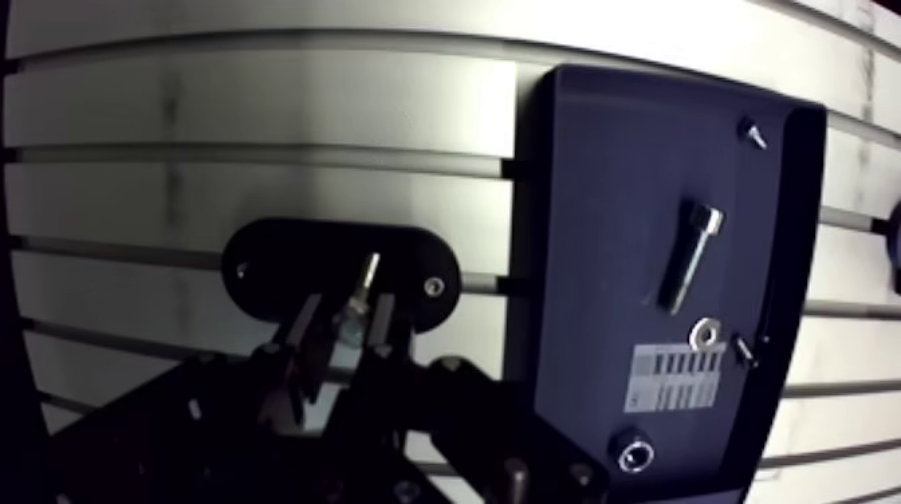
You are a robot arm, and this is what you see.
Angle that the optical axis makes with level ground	77°
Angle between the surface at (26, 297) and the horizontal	0°
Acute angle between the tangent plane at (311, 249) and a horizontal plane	10°
